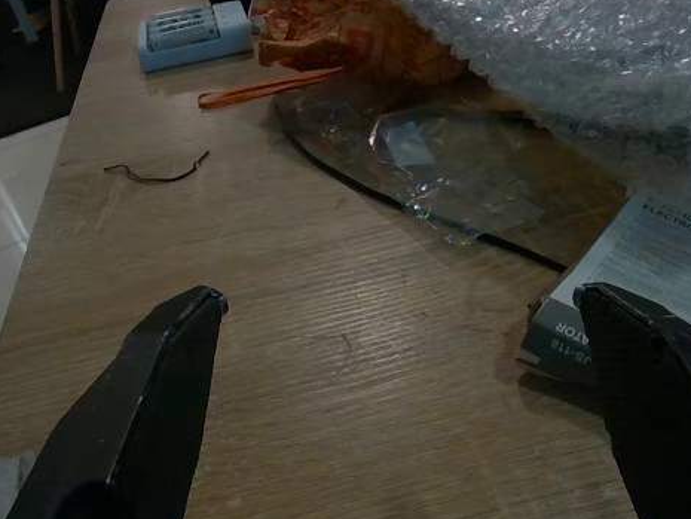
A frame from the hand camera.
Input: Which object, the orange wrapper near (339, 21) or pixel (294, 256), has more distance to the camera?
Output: the orange wrapper near (339, 21)
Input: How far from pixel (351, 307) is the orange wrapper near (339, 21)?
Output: 165 mm
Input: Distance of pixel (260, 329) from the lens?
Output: 234 mm
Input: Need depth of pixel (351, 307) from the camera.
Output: 237 mm
